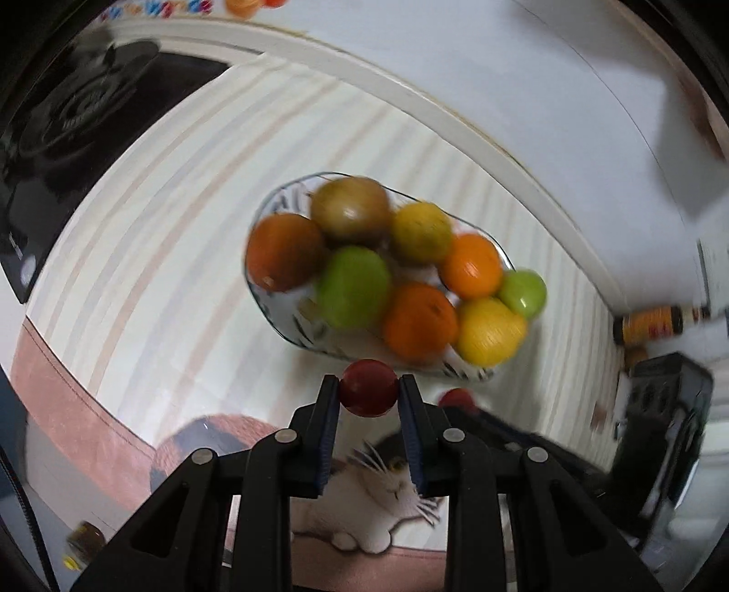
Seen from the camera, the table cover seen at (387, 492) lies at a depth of 21.8 cm.
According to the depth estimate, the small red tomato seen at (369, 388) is 11.3 cm from the camera.
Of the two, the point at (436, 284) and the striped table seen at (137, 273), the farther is the point at (436, 284).
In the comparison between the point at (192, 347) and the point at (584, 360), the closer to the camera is the point at (192, 347).
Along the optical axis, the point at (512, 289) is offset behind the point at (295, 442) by 16.0 cm.
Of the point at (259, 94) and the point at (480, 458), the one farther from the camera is the point at (259, 94).
